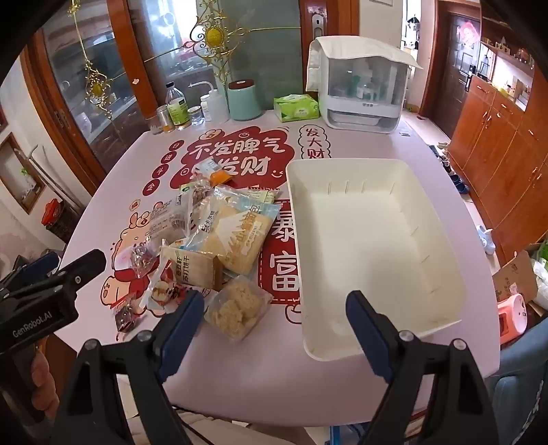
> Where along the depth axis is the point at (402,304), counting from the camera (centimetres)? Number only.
27.1
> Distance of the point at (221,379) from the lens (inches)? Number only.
9.4
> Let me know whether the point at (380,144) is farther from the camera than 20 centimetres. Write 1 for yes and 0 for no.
1
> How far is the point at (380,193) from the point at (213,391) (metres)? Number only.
0.467
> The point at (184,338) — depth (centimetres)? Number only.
8.4
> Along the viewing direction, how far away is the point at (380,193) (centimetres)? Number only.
39.1
